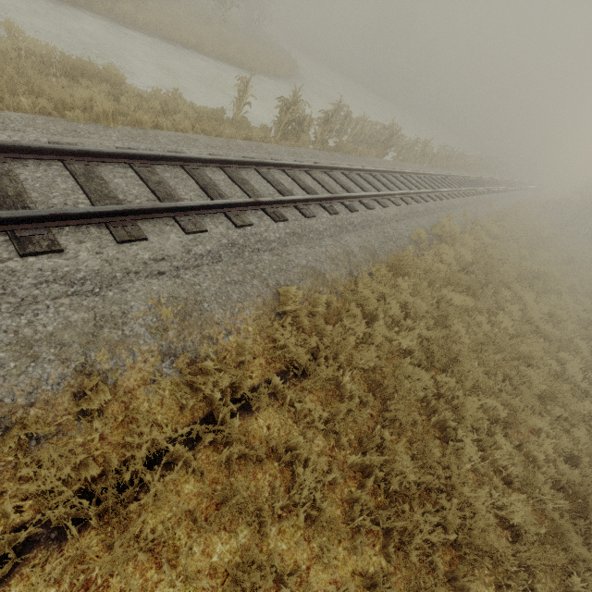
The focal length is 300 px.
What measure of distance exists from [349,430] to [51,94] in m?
8.76

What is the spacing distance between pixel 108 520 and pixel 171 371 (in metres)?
1.43

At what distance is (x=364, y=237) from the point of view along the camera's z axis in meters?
7.79

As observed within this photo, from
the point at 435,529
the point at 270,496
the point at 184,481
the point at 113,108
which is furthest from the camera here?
the point at 113,108

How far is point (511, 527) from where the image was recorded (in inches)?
165

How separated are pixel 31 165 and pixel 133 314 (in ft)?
9.60

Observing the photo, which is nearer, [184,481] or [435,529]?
[184,481]

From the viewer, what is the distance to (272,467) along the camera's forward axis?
3.55m

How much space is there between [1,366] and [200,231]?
2.94m

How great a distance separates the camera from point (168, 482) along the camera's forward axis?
2.83 metres

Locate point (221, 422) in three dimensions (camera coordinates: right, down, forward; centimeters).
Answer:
(-91, 155, 364)

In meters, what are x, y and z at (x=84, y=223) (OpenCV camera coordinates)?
(-2.76, -0.95, 3.87)

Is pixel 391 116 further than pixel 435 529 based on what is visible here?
Yes

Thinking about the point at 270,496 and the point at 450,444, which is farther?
the point at 450,444

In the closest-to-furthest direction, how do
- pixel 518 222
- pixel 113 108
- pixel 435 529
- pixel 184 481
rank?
pixel 184 481 < pixel 435 529 < pixel 113 108 < pixel 518 222

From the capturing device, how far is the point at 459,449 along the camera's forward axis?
4844 mm

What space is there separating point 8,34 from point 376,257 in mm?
10920

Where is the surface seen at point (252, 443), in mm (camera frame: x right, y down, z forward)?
(-533, 1788, 3588)

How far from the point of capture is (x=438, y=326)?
6.93m

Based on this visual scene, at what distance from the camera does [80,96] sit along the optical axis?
256 inches

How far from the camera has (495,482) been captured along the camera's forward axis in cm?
454

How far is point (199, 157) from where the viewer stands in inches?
241
